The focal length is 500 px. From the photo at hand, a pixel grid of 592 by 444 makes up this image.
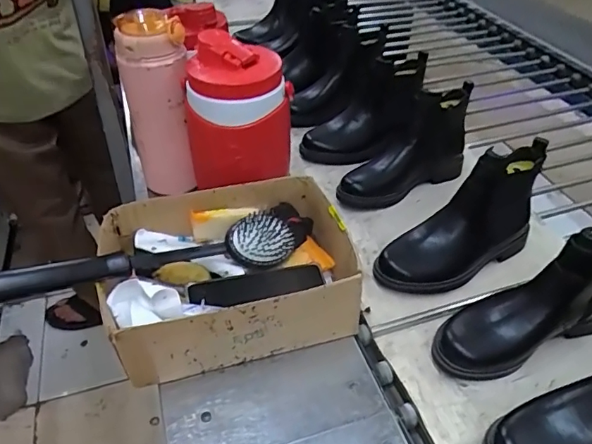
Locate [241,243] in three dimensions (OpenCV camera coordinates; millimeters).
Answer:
(-65, 26, 596)

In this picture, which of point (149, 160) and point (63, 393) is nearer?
point (149, 160)

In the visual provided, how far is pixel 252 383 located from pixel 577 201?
0.638 meters

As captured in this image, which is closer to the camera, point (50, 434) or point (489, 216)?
point (489, 216)

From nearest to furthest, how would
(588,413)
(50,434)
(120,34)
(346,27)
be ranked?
(588,413), (120,34), (346,27), (50,434)

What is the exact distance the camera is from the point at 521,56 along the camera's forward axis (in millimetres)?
1251

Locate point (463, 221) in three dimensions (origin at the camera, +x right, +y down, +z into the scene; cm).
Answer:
(22.8, 0.0, 67.8)

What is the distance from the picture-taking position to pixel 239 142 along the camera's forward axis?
0.649 metres

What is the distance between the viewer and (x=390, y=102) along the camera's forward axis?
0.903m

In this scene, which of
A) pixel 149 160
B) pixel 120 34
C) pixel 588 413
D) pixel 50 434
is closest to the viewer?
pixel 588 413

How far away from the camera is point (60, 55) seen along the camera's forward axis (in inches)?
41.22

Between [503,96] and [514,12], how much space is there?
889 millimetres

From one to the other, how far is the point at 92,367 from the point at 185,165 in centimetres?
86.8

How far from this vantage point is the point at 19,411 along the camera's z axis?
129.4 centimetres

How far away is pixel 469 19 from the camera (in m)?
1.457

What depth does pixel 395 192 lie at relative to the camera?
813mm

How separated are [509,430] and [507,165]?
323 millimetres

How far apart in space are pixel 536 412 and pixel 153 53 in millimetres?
614

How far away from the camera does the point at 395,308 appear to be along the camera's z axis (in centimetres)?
67.5

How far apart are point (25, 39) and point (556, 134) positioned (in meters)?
1.063

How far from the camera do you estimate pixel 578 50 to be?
169.7cm

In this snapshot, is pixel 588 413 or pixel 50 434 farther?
pixel 50 434

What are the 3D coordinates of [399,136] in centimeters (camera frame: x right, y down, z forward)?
(17.6, -14.5, 84.2)
